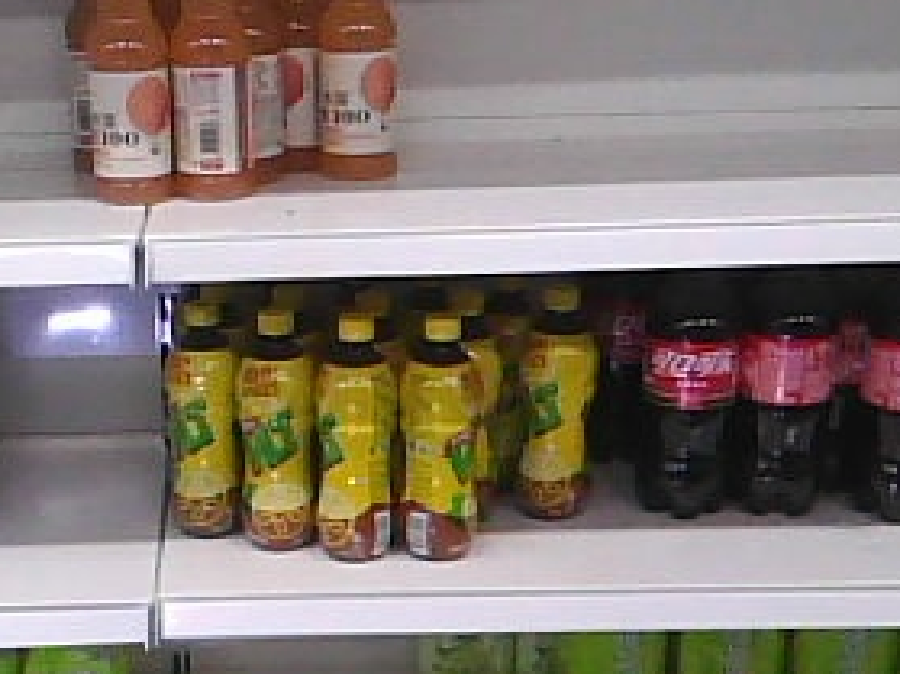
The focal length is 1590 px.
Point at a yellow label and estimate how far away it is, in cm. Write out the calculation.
Location: (356, 395)
Opposite edges: (356, 369), (356, 517)
Size in the image = 517 − 369 = 148 px
True size ≈ 12.3 cm
Depth = focal length × true size ÷ size in the image = 1590 × 12.3 ÷ 148 = 132.1 cm
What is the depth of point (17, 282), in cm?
115.7
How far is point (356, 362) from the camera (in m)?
1.269
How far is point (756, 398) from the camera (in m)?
1.347
